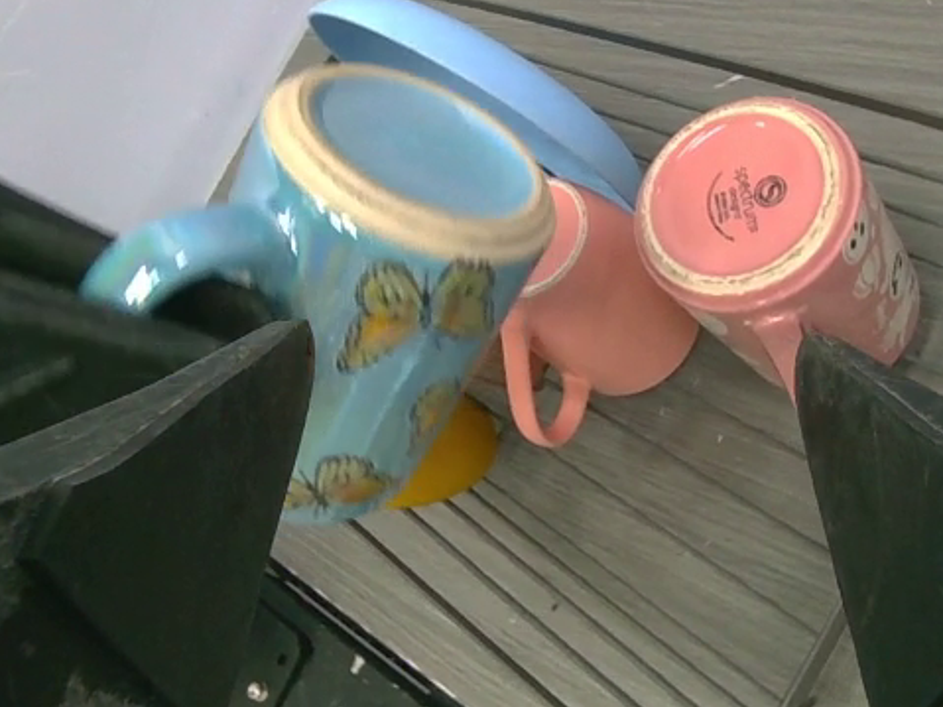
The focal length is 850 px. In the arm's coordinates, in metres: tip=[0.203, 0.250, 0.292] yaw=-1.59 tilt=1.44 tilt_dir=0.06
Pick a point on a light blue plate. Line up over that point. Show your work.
Light blue plate: pixel (382, 28)
Where the gripper would land: (885, 584)
Error right in the picture ≈ -0.124 m
Error up in the picture ≈ 0.201 m
Picture right, in the arm's axes = (cos(yaw), sin(yaw)) = (cos(-1.59), sin(-1.59)) = (-0.019, -1.000)
Picture up, in the arm's axes = (-sin(yaw), cos(yaw)) = (1.000, -0.019)
Move = error right * picture right + error up * picture up = -0.124 * (-0.019, -1.000) + 0.201 * (1.000, -0.019) = (0.203, 0.120) m
Target = tip + move = (0.203, 0.250) + (0.203, 0.120) = (0.406, 0.370) m
Length of the move = sqrt(0.203^2 + 0.120^2) = 0.236 m
Already lined up (within 0.02 m)? 0.236 >= 0.02, so no
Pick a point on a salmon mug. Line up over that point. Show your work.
Salmon mug: pixel (764, 231)
Where the gripper would land: (885, 584)
Error right in the picture ≈ 0.005 m (as if seen from straight overhead; perspective puts the point's pixel left of the landing spot)
Error up in the picture ≈ 0.098 m
Picture right, in the arm's axes = (cos(yaw), sin(yaw)) = (cos(-1.59), sin(-1.59)) = (-0.019, -1.000)
Picture up, in the arm's axes = (-sin(yaw), cos(yaw)) = (1.000, -0.019)
Move = error right * picture right + error up * picture up = 0.005 * (-0.019, -1.000) + 0.098 * (1.000, -0.019) = (0.098, -0.007) m
Target = tip + move = (0.203, 0.250) + (0.098, -0.007) = (0.301, 0.243) m
Length of the move = sqrt(0.098^2 + (-0.007)^2) = 0.098 m
Already lined up (within 0.02 m)? 0.098 >= 0.02, so no
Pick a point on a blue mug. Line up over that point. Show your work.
Blue mug: pixel (382, 225)
Where the gripper would land: (885, 584)
Error right in the picture ≈ -0.049 m
Error up in the picture ≈ 0.045 m
Picture right, in the arm's axes = (cos(yaw), sin(yaw)) = (cos(-1.59), sin(-1.59)) = (-0.019, -1.000)
Picture up, in the arm's axes = (-sin(yaw), cos(yaw)) = (1.000, -0.019)
Move = error right * picture right + error up * picture up = -0.049 * (-0.019, -1.000) + 0.045 * (1.000, -0.019) = (0.046, 0.048) m
Target = tip + move = (0.203, 0.250) + (0.046, 0.048) = (0.249, 0.298) m
Length of the move = sqrt(0.046^2 + 0.048^2) = 0.066 m
Already lined up (within 0.02 m)? 0.066 >= 0.02, so no
